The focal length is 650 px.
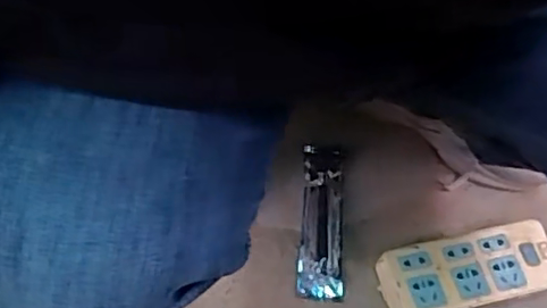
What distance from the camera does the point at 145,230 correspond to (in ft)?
0.861

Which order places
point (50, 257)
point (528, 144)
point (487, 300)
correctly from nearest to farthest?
point (50, 257) → point (528, 144) → point (487, 300)

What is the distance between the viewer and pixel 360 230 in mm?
727

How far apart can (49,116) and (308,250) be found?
469mm

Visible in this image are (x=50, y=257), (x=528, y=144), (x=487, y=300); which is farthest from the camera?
(x=487, y=300)

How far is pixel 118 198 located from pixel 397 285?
46.2 cm

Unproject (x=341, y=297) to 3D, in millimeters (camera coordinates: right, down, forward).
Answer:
(70, 149, 686)

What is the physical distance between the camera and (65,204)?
0.252 meters

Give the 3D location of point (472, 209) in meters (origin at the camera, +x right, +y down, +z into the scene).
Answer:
(0.229, 0.064, 0.768)

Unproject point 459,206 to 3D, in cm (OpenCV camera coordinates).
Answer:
(21.3, 6.0, 76.5)

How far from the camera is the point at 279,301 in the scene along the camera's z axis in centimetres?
68.3

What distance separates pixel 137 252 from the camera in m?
0.260

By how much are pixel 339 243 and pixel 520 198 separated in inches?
8.97

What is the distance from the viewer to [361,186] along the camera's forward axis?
2.459 ft

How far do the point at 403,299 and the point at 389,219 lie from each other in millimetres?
105

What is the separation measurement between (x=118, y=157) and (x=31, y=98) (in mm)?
46

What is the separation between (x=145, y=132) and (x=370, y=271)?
0.474 meters

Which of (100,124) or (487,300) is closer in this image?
(100,124)

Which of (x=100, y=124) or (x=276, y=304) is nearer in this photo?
(x=100, y=124)

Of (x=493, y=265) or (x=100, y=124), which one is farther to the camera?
(x=493, y=265)

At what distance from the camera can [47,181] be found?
0.252 m

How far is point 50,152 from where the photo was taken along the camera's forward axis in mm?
258

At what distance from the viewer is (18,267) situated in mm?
251
